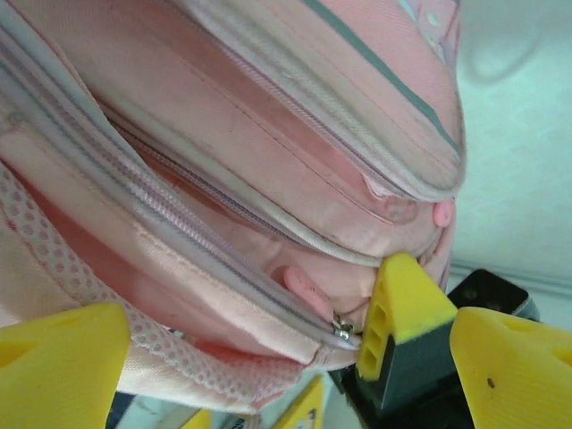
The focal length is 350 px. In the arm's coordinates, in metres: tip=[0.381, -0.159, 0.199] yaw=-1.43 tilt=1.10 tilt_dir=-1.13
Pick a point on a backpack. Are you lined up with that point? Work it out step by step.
Backpack: pixel (223, 134)
Going straight down, the gripper lands at: (194, 292)
Gap right in the image ≈ 0.027 m
Gap up in the image ≈ 0.048 m
Image right, in the arm's axes = (cos(yaw), sin(yaw)) = (cos(-1.43), sin(-1.43)) = (0.140, -0.990)
Image up, in the arm's axes = (-sin(yaw), cos(yaw)) = (0.990, 0.140)
Move = gap right × image right + gap up × image up = 0.027 × (0.140, -0.990) + 0.048 × (0.990, 0.140) = (0.051, -0.020) m
Target = tip + move = (0.381, -0.159) + (0.051, -0.020) = (0.432, -0.179) m
Distance to move = √(0.051² + (-0.020)²) = 0.055 m
Lined up (within 0.02 m)? 0.055 ≥ 0.02, so no
